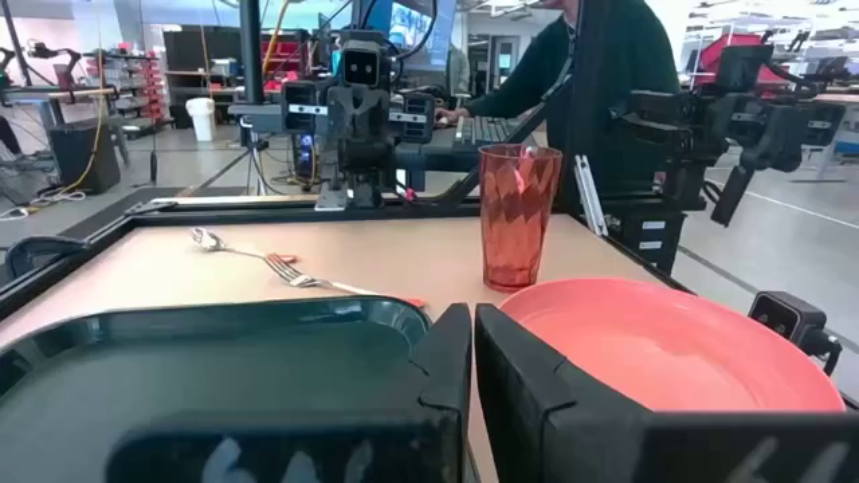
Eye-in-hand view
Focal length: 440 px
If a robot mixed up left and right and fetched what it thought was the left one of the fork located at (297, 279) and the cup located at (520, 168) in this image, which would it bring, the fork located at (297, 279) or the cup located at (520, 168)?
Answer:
the cup
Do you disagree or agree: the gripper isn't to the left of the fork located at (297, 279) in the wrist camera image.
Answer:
agree
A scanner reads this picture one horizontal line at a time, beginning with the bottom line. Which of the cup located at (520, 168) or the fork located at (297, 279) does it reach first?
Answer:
the fork
